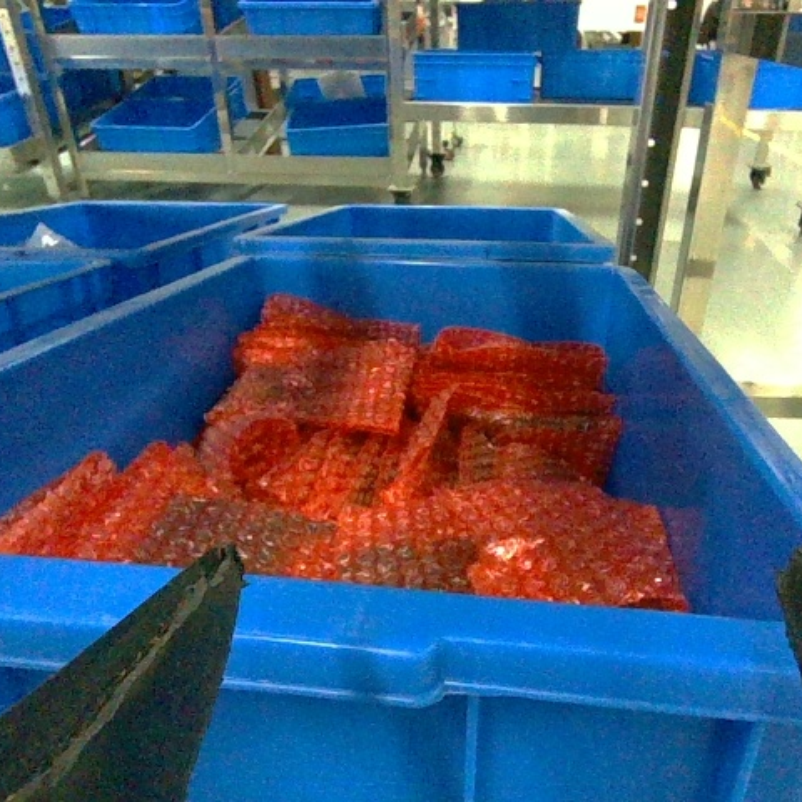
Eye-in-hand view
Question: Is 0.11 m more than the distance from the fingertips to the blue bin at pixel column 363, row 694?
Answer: yep

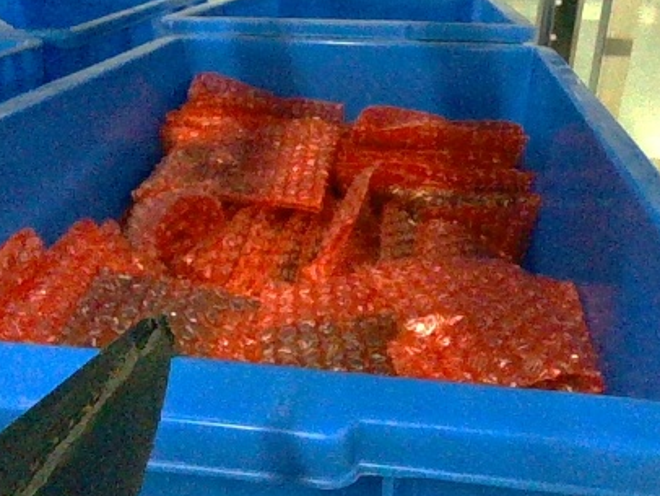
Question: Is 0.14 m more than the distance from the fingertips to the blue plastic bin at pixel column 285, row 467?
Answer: yep

